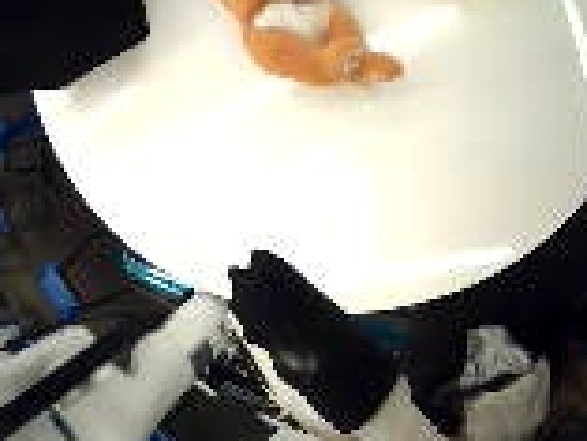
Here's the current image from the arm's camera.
Prompt: Check whether the camera can see a plush animal. Answer yes or no.
Response: yes

Prompt: I need to know: is the desk at (398, 184) over 130 millimeters from the camera? Answer yes or no.
Response: yes

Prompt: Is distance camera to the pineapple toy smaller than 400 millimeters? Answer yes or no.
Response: There isn't a pineapple toy in this view.

